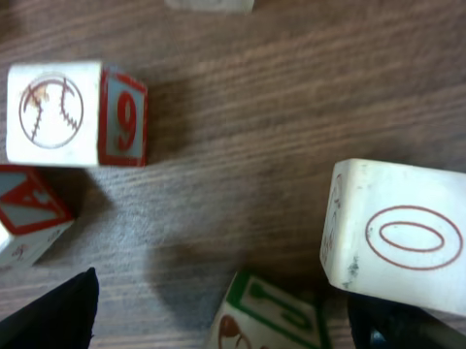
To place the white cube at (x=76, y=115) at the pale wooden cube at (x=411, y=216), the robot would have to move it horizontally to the right in the image.
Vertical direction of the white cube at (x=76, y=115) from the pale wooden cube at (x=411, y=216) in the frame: up
